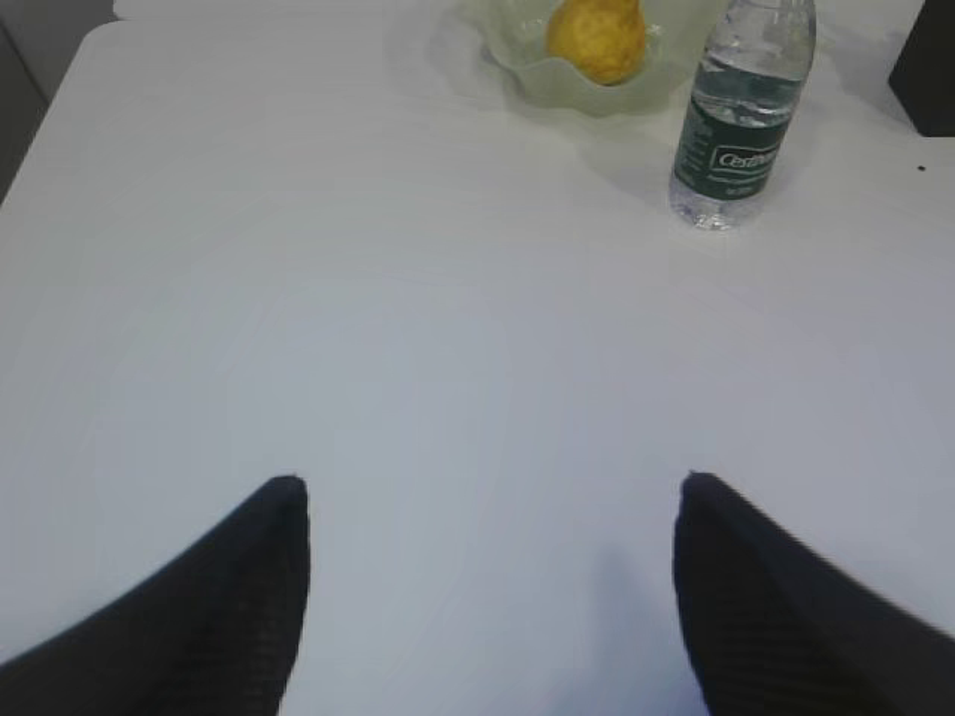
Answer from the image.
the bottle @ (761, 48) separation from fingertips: 321 millimetres
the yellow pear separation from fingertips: 432 millimetres
